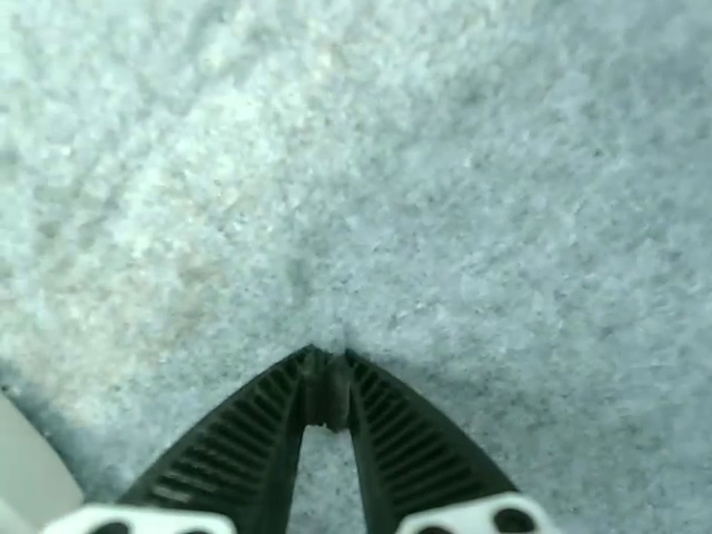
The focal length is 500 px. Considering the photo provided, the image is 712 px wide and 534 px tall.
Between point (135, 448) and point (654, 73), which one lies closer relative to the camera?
point (654, 73)

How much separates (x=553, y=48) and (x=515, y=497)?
0.08 metres

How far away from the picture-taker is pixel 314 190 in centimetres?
10.1

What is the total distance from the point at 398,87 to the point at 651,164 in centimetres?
5.2

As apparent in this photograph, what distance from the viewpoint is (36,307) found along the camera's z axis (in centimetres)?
11.2

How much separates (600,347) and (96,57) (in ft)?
0.39

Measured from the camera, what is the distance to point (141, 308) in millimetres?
112

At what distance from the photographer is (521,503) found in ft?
0.25

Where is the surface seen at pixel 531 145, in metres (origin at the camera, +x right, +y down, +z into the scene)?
(0.032, -0.024, 0.098)

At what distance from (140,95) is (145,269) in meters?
0.04

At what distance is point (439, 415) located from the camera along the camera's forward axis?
95 mm

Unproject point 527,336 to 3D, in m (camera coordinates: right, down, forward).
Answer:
(0.036, 0.016, 0.114)

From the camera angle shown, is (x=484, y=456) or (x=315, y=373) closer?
(x=484, y=456)

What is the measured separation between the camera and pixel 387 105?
0.10m

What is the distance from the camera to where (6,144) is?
9.8 cm

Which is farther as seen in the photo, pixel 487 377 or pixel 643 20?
pixel 487 377

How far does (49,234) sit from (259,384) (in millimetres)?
54

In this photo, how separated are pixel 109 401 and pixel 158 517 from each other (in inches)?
2.28

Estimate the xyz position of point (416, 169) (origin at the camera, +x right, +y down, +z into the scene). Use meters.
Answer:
(0.010, -0.020, 0.100)

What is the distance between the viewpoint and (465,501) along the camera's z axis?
0.08 metres

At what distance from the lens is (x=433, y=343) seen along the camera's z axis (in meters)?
0.12
